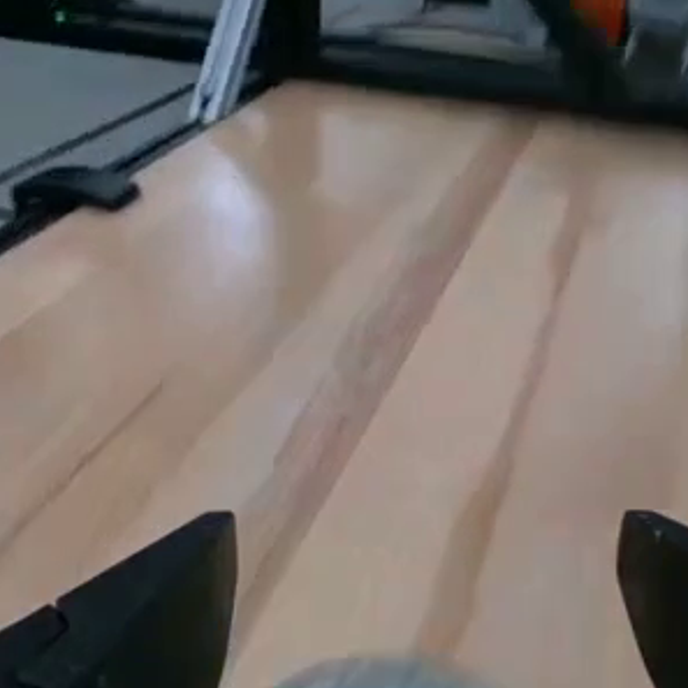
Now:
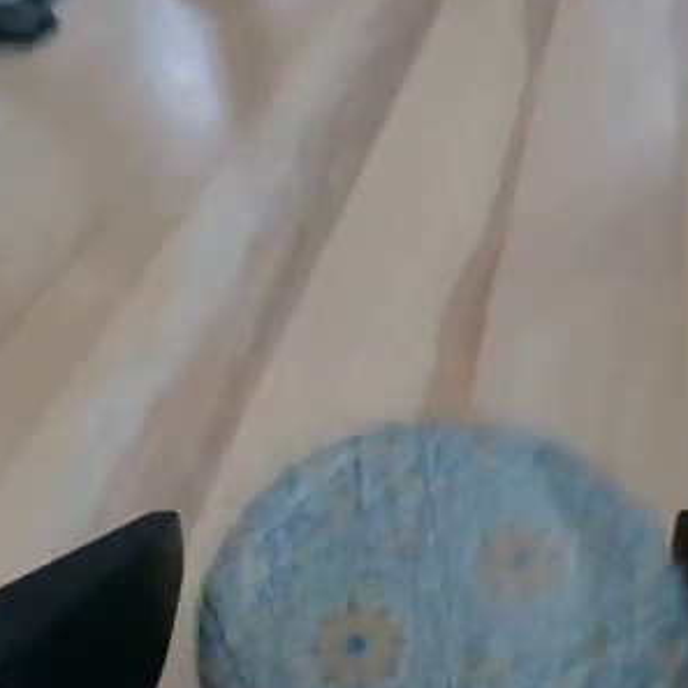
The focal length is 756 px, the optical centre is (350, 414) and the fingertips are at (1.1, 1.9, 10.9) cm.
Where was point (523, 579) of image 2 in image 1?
out of view
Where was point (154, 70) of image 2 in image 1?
[219, 249]
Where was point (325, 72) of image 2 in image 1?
[371, 276]
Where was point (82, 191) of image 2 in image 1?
[143, 357]
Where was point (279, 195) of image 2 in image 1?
[320, 387]
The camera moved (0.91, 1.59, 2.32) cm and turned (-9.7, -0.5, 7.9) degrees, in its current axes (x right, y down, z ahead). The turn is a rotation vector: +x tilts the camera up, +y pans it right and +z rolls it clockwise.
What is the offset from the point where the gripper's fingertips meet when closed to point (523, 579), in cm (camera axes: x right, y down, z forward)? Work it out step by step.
In image 1: out of view, so can't triangulate
Depth by eye ≈ 8.6 cm
Right of the camera = (x − centre x) × depth / focal length = (523 − 350) × 8.6 / 756 = 2.0 cm
Down from the camera = (y − centre y) × depth / focal length = (579 − 414) × 8.6 / 756 = 1.9 cm
Offset = (right, down, depth) − fingertips = (2.0, 1.9, 8.6) − (1.1, 1.9, 10.9) = (0.9, 0.0, -2.3) cm
Would closing now pinch that exact spot? yes
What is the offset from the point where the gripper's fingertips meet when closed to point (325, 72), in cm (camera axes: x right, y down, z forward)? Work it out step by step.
In image 1: (371, 276)
Lens distortion: small
Without the rotation = (371, 276) rotated by (9.7, 0.5, -7.9) degrees = (350, 136)
Parallax in y = 136 − 72 = 64 px
Pixels from centre = 136 − 414 = -278 px
Depth = (focal length × move down − pixels from centre × move ahead) / parallax = (756 × 1.59 − (-278) × 2.32) / 64 = (1202.04 − (-644.96)) / 64 = 1847 / 64 = 28.9 cm
Right of the camera = (x − centre x) × depth / focal length = (325 − 350) × 28.9 / 756 = -1.0 cm
Down from the camera = (y − centre y) × depth / focal length = (72 − 414) × 28.9 / 756 = -13.1 cm
Offset = (right, down, depth) − fingertips = (-1.0, -13.1, 28.9) − (1.1, 1.9, 10.9) = (-2.1, -15.0, 18.0) cm
Would closing now pinch that exact spot? no
